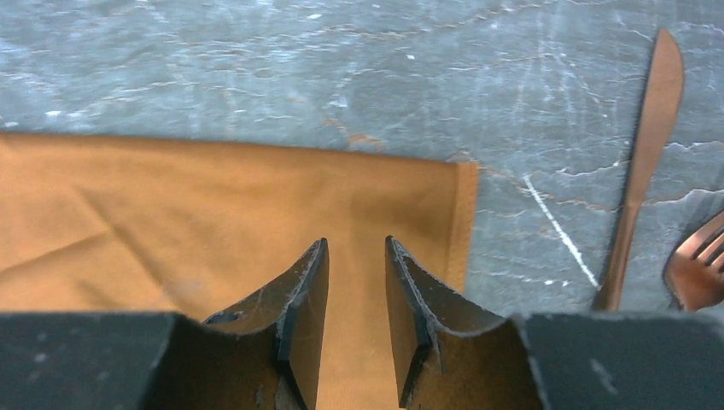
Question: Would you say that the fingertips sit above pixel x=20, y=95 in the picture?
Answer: No.

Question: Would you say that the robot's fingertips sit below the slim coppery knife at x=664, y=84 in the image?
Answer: Yes.

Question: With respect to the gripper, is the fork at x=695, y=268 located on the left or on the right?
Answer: Right.

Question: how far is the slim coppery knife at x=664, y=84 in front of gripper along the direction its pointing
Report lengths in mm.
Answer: Approximately 59 mm.

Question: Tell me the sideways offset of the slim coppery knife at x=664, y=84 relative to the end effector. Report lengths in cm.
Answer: 13 cm to the right.

